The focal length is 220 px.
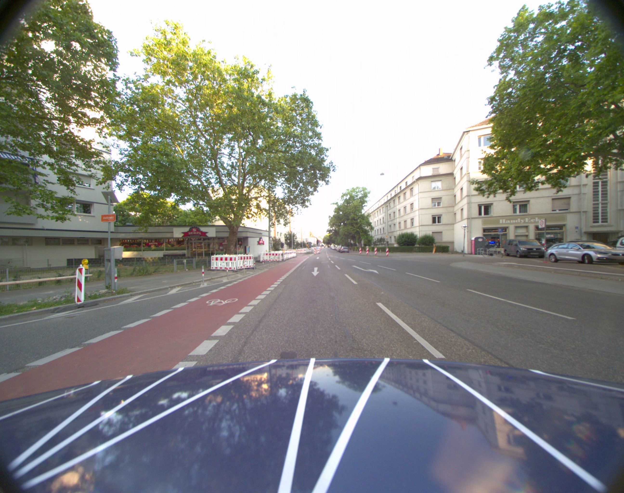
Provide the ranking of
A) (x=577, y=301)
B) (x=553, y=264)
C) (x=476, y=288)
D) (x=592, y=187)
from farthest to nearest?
1. (x=592, y=187)
2. (x=553, y=264)
3. (x=476, y=288)
4. (x=577, y=301)

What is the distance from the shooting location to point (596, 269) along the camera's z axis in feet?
38.4

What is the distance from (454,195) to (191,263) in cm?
4070

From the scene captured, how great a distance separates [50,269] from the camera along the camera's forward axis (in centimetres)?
1734

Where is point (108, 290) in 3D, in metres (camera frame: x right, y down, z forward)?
(-7.87, 1.60, 8.45)

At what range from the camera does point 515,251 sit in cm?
2311

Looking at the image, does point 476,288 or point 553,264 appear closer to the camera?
point 476,288

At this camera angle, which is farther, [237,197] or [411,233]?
[411,233]

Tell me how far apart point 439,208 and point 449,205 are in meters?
1.48

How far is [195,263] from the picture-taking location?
17.0 m

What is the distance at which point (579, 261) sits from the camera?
14.1 metres

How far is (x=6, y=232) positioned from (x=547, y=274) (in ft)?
117

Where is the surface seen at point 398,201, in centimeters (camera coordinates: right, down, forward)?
(2010, -1114, 5198)

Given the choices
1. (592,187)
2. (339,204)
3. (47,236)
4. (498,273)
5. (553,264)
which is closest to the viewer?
(498,273)

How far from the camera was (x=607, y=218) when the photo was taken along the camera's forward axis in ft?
79.7

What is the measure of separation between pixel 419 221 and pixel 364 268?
2978cm

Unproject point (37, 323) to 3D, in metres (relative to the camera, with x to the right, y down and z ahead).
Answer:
(-6.99, 1.88, 5.55)

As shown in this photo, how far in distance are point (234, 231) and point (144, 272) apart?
9426 millimetres

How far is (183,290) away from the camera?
31.2 ft

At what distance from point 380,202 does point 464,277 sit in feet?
202

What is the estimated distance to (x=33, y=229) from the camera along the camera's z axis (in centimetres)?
1870

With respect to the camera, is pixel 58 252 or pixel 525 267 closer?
pixel 525 267

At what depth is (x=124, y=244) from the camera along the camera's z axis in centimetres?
2475
